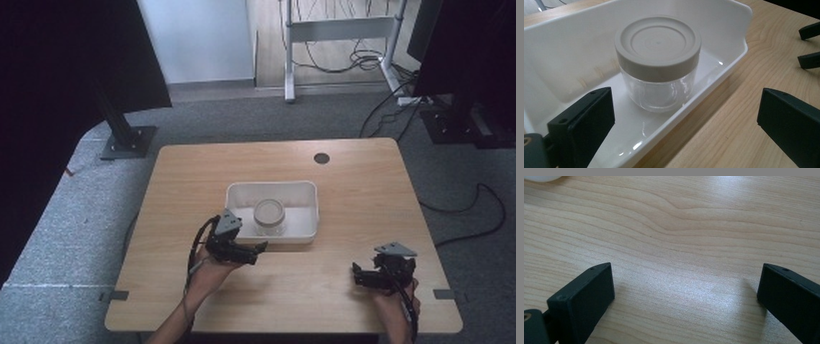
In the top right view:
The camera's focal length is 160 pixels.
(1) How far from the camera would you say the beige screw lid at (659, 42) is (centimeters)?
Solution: 15 cm, roughly.
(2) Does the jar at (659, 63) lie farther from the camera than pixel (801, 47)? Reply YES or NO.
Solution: NO
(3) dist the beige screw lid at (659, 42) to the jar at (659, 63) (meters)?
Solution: Estimated: 0.03 m.
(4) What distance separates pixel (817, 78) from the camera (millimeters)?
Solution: Its depth is about 245 mm.
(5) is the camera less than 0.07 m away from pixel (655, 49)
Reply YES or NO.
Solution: NO
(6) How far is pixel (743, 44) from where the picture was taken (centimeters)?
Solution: That's 21 cm.
